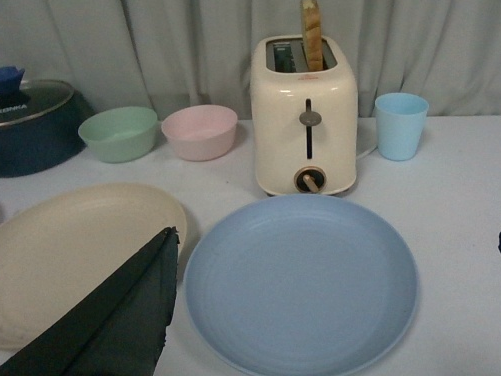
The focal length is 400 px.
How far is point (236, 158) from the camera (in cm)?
61.9
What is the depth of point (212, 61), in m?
0.649
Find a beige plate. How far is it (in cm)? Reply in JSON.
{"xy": [66, 262], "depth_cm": 43.4}
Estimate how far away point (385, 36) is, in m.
0.632
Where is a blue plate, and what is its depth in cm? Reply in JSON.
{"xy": [301, 286], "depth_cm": 40.4}
